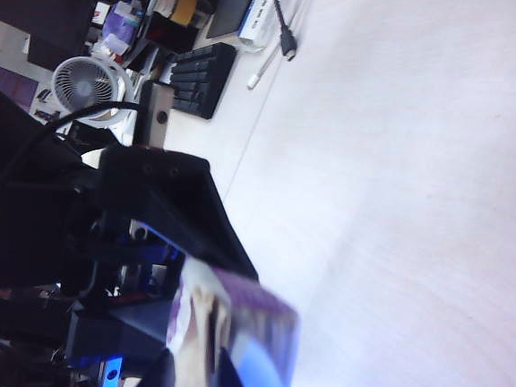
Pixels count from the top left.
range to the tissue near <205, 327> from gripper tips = 0.012 meters
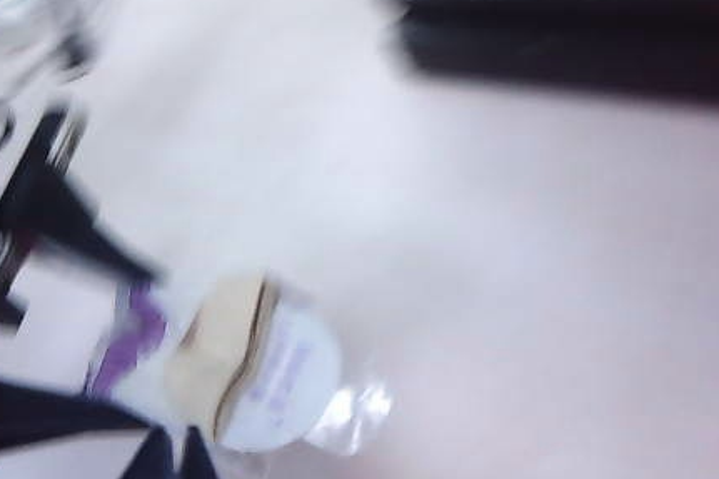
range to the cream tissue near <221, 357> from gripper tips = 0.122 meters
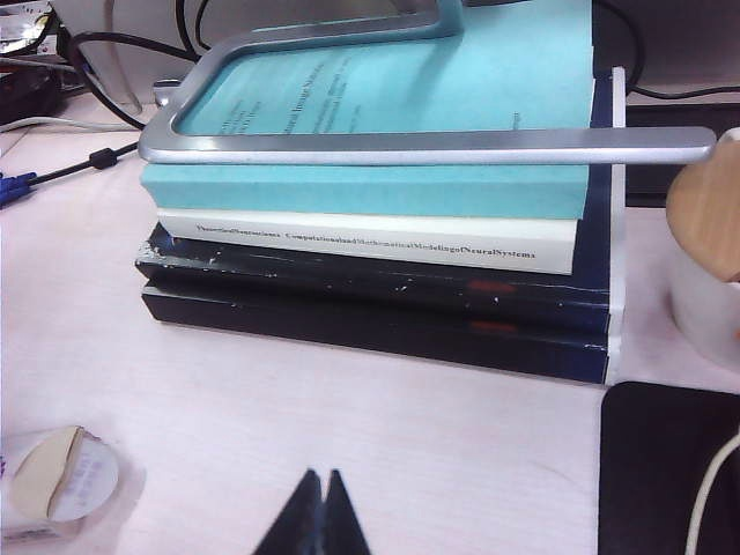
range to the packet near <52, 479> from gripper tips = 0.249 meters
